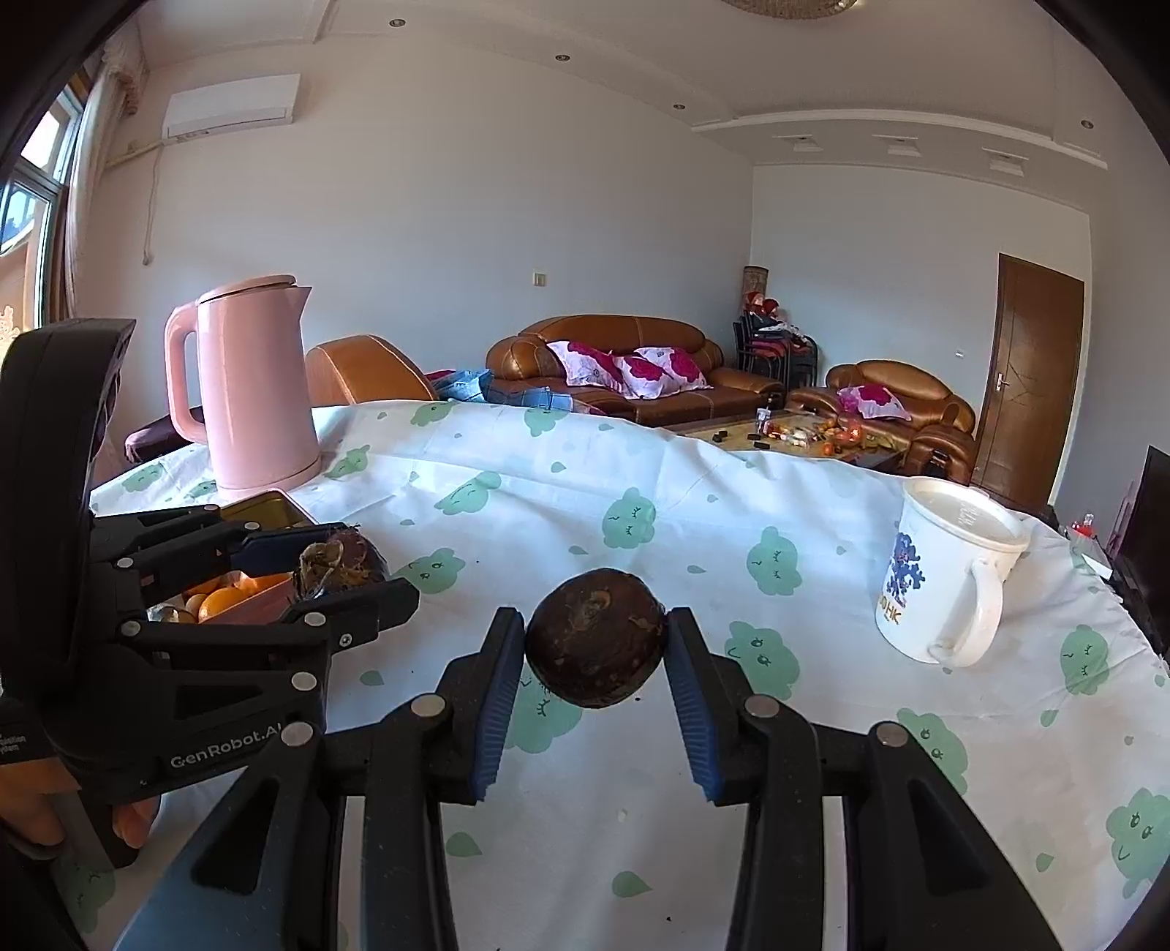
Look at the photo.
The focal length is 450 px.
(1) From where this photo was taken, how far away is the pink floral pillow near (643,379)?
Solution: Seen from the camera, the pink floral pillow near (643,379) lies at a depth of 265.1 cm.
